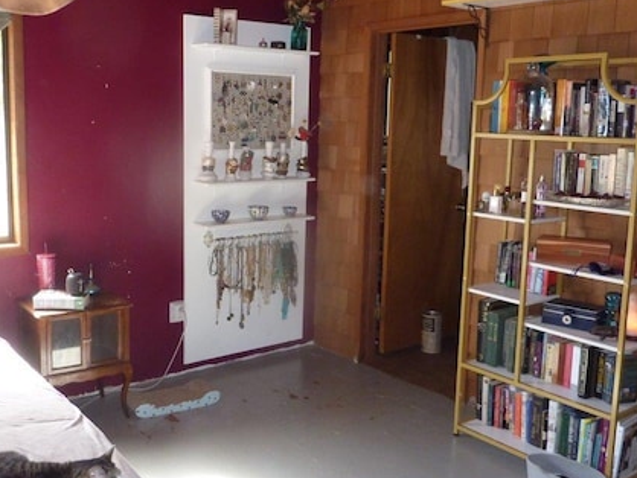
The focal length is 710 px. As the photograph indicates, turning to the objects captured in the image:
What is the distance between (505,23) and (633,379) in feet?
5.69

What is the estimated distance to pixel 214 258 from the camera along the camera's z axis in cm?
414

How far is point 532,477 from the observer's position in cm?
293

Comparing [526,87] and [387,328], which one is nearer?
[526,87]

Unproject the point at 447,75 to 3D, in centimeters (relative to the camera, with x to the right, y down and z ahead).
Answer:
(82, -105, 465)

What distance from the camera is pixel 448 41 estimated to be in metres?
4.62

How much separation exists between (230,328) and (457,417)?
1484 millimetres

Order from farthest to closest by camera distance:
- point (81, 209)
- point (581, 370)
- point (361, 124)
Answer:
point (361, 124), point (81, 209), point (581, 370)

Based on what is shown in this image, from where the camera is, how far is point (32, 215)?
11.2 ft

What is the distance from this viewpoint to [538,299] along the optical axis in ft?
10.5

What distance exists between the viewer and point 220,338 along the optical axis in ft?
13.9

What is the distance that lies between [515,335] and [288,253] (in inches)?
64.5

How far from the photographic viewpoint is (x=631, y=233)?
2.72 metres

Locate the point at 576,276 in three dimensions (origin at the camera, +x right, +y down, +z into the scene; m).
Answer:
(1.10, 0.16, 3.16)

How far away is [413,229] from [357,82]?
3.32ft

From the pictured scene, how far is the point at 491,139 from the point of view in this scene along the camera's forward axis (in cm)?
354

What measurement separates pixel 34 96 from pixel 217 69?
104 centimetres

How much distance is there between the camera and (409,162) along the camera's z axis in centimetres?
453

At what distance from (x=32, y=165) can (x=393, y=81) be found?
2157 mm

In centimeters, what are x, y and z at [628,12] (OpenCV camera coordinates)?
(128, -94, 306)

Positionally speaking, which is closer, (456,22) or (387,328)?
(456,22)

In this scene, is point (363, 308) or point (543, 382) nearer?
point (543, 382)

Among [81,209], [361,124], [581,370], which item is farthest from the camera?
[361,124]
